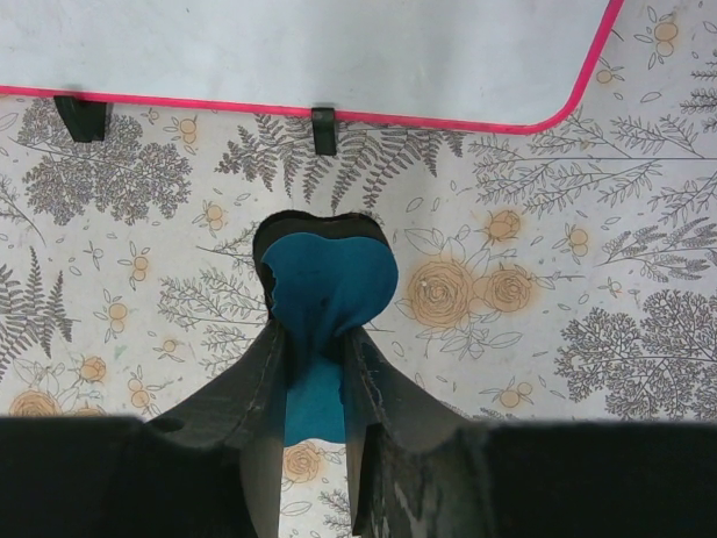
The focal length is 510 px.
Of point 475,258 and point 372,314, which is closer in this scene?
point 372,314

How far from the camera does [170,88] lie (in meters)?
0.29

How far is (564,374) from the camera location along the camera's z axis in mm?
318

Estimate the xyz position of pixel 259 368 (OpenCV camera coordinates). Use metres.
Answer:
(-0.020, 0.020, 0.101)

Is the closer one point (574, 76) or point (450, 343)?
point (574, 76)

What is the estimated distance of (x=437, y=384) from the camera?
1.055ft

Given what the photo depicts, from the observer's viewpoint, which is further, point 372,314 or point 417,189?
point 417,189

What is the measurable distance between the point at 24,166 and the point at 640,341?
0.42 m

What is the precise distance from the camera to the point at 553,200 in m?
0.32

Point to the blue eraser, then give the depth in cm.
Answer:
(329, 279), 13.0 cm

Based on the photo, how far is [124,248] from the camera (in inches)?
12.95

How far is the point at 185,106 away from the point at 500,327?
0.24 m

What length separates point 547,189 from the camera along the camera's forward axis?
1.043 ft

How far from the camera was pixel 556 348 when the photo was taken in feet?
1.04

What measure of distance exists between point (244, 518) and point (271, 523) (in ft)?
0.10

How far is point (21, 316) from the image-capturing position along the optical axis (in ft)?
1.09

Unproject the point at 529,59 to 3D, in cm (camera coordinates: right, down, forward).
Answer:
(8.5, -10.5, 25.9)

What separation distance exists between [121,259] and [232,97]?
5.27 inches
